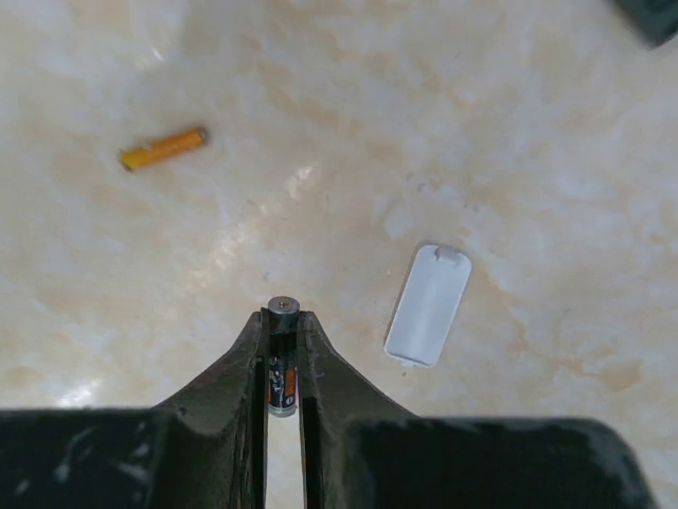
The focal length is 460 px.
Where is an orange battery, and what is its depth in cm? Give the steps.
Pixel: (190, 140)
Opposite edges: (123, 163), (206, 134)
Size in pixels = sqrt((206 - 123)^2 + (163 - 134)^2) = 88 px
Actual size: about 4.4 cm
Depth = focal length * actual size / size in pixels = 460 * 4.4 / 88 = 23.0 cm
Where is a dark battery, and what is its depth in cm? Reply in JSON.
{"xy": [283, 306], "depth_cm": 14.7}
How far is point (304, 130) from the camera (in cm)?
22.2
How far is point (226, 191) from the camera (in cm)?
23.1
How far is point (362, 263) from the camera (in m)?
0.230
